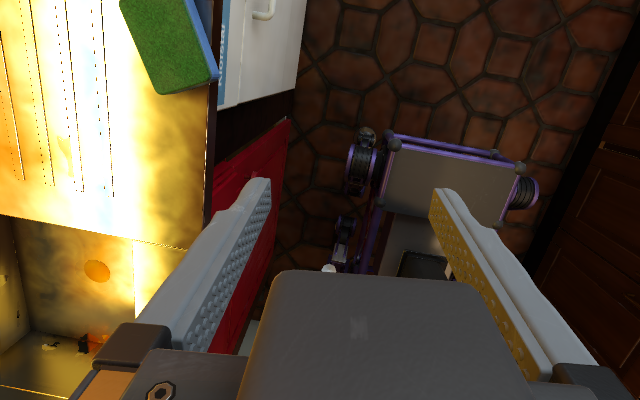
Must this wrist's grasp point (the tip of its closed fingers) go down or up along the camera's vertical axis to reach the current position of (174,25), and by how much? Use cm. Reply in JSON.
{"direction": "up", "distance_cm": 17.1}

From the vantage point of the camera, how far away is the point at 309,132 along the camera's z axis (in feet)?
4.475

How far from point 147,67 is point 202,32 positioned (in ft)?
0.222

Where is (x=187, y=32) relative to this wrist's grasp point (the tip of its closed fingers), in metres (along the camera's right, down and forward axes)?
(-0.147, -0.165, 0.158)

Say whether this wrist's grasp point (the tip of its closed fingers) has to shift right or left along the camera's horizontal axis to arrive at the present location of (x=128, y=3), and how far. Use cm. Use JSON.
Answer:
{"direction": "left", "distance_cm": 20.2}

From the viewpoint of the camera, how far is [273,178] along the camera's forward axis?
1069 mm

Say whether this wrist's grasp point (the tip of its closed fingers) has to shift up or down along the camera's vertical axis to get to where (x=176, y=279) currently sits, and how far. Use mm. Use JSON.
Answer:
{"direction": "down", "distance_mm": 24}

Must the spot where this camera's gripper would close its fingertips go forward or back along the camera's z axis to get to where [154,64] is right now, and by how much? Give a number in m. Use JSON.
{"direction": "forward", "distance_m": 0.171}

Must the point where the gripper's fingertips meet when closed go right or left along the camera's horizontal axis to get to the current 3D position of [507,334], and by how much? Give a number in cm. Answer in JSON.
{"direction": "right", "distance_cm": 3.4}

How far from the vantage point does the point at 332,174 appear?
1419mm

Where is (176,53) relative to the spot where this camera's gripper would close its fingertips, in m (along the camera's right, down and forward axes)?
(-0.161, -0.148, 0.166)

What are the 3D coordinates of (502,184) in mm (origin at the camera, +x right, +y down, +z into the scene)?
(444, -38, 798)

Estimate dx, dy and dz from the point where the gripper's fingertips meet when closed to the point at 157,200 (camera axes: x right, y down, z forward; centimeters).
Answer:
(-22.8, 0.2, 26.3)

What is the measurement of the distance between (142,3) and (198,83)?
0.284 ft

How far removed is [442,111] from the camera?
1.294 metres

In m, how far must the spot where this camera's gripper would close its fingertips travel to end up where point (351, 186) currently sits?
0.852

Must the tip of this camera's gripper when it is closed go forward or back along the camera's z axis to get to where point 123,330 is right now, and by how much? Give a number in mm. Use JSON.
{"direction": "back", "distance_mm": 93}

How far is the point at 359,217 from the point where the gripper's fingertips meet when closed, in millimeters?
1328

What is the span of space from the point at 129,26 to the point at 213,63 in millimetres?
84

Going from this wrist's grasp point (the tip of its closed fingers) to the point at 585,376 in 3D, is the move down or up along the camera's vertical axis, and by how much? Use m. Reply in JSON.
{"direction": "down", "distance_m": 0.038}
